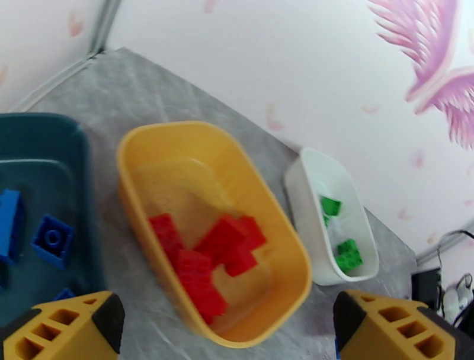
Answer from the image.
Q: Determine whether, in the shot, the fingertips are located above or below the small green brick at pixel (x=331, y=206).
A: The fingertips appear below the small green brick at pixel (x=331, y=206) in the shot.
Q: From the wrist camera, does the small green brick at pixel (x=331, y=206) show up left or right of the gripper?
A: I'm going with right.
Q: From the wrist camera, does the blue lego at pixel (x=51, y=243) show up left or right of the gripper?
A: I'm going with left.
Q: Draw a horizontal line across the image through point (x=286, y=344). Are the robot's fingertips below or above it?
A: In the image, the robot's fingertips are above point (x=286, y=344).
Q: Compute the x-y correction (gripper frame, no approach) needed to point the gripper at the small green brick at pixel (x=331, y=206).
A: It's 19.3 centimetres to the right and 15.8 centimetres down.
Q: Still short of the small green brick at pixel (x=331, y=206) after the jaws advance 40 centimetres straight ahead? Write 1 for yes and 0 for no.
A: 0
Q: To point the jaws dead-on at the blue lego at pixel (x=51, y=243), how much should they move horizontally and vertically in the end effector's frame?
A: Aligning the claw with the blue lego at pixel (x=51, y=243) in the gripper's own frame takes 15.2 centimetres to the left and 3.3 centimetres down.
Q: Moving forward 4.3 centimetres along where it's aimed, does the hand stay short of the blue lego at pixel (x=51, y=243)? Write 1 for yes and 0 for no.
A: 1
